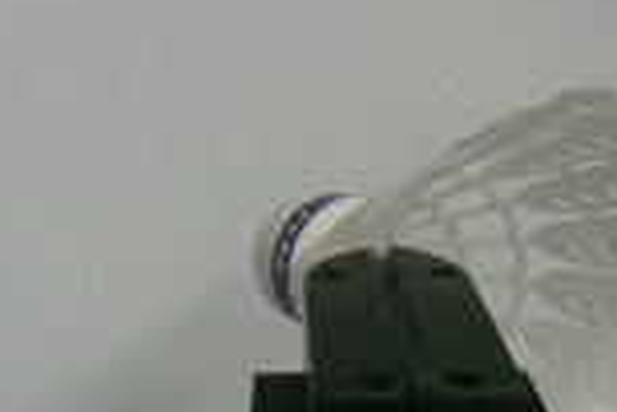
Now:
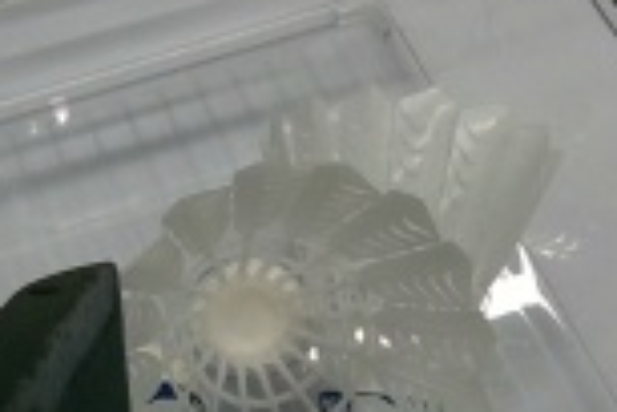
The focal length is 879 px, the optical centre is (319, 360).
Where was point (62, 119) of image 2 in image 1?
out of view
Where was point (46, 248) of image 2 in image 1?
out of view
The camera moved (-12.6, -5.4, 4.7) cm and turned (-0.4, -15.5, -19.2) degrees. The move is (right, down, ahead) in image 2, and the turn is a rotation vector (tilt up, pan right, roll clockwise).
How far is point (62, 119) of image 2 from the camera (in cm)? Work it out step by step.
Match in image 1: out of view, so can't triangulate
Depth by eye ~ 24.0 cm
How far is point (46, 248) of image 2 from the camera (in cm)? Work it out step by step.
Match in image 1: out of view, so can't triangulate
Depth by eye ~ 22.3 cm
